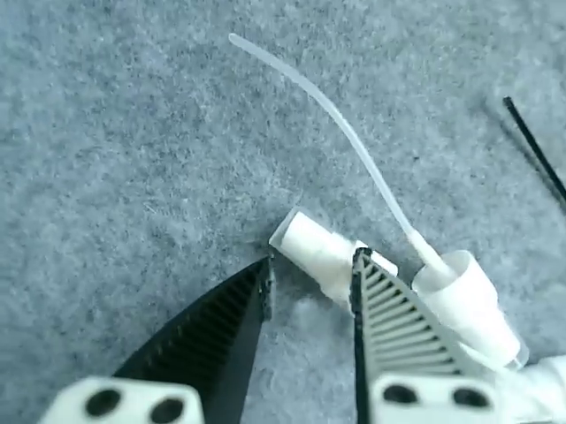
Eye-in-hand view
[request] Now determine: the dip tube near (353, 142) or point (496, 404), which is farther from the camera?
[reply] The dip tube near (353, 142)
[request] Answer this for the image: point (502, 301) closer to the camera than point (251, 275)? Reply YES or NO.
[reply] NO
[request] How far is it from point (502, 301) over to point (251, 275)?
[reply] Approx. 9.5cm
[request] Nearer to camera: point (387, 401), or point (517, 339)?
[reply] Point (387, 401)
